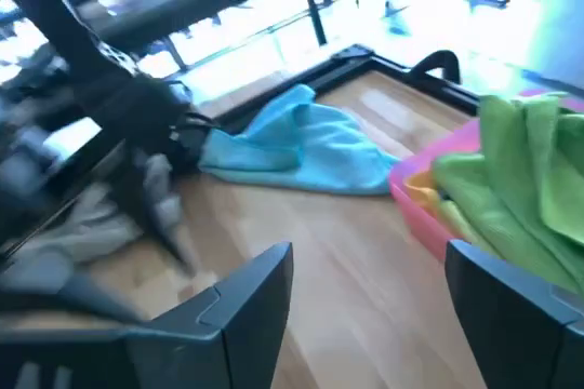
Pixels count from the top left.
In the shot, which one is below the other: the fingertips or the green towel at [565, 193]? the fingertips
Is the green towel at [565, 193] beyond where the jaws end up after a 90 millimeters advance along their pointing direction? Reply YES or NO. YES
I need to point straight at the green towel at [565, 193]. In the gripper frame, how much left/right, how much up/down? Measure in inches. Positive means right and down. +6.0, +1.2
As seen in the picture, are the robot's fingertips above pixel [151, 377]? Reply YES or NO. YES
